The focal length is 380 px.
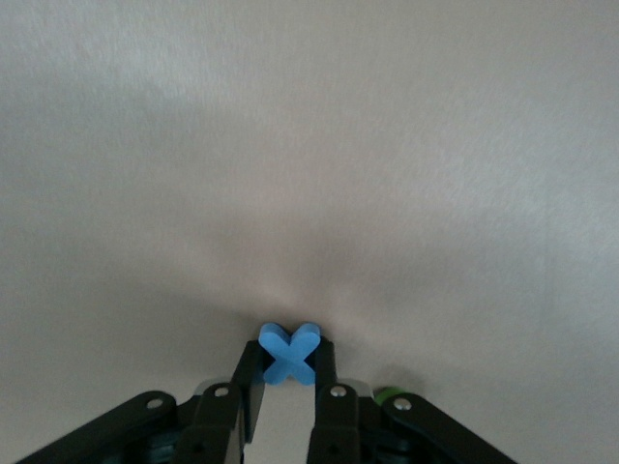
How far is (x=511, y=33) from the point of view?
133mm

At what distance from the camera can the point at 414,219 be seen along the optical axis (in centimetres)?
14.6

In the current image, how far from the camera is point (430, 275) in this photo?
5.91 inches

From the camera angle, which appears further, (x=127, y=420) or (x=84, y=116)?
(x=84, y=116)

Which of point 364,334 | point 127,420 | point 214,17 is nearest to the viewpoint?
point 127,420

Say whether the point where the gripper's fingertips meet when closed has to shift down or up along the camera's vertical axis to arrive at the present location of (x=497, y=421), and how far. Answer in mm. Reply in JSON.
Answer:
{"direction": "down", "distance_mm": 19}

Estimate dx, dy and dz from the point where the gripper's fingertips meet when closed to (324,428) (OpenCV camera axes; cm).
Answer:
(1.3, -1.5, -7.2)

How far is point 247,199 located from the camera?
0.469 ft

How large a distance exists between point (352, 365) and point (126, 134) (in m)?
0.127

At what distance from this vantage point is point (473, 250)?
14.9 cm

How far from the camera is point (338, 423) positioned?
0.095 metres

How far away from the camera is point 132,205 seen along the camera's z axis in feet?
0.469

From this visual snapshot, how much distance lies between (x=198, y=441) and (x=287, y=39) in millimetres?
128

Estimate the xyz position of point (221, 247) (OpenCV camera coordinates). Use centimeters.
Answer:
(-3.5, 0.5, 14.7)

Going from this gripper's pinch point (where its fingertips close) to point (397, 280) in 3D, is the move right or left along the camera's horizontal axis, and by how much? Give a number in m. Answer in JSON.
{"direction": "right", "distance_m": 0.044}

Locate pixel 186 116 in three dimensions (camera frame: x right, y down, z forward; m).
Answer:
(-0.046, -0.044, 0.137)

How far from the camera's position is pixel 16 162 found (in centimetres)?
13.9

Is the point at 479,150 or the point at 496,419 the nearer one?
the point at 479,150

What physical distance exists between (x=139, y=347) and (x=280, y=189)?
0.287 ft

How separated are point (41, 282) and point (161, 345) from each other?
0.053m

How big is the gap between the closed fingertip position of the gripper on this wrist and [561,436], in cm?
12.4

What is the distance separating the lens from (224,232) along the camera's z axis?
14.5 cm

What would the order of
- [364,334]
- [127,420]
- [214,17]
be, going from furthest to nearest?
1. [364,334]
2. [214,17]
3. [127,420]

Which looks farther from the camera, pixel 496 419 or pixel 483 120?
pixel 496 419

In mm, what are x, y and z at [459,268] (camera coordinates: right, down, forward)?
(59, 13, 150)

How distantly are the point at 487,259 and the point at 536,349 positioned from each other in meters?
0.046

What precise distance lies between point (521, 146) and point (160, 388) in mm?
175
